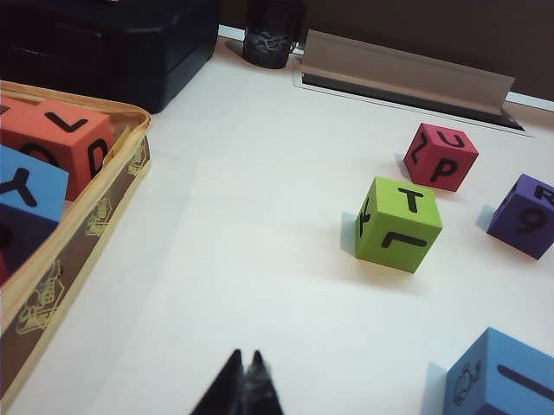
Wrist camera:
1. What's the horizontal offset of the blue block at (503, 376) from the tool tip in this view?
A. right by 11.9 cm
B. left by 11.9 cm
A
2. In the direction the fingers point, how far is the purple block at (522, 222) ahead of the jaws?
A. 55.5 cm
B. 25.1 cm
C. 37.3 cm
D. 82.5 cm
B
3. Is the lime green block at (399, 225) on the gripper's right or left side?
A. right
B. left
A
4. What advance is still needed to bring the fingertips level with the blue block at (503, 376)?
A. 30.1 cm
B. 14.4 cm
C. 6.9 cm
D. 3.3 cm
C
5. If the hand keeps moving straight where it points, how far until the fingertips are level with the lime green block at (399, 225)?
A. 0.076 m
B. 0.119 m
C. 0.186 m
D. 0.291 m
C
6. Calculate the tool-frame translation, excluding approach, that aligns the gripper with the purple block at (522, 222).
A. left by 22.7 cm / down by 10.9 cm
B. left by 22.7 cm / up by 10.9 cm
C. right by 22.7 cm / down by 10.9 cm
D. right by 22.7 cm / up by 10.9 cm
C
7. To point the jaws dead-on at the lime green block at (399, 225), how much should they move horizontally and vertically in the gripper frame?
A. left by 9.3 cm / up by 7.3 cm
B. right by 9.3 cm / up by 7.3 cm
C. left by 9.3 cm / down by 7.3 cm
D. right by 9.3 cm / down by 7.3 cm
D
